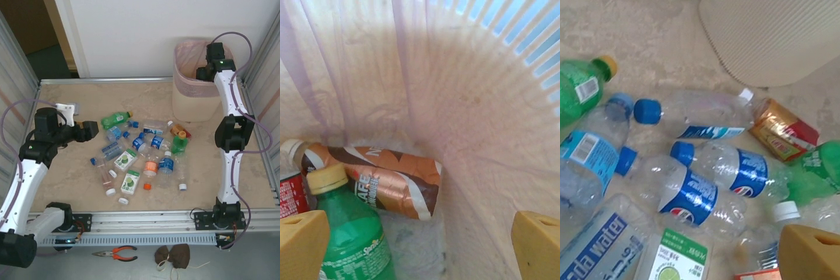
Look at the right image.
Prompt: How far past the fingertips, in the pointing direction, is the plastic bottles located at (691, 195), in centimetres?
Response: Roughly 20.4 cm ahead of the tips.

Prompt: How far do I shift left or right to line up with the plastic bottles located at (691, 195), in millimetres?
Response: Something like 37 mm right.

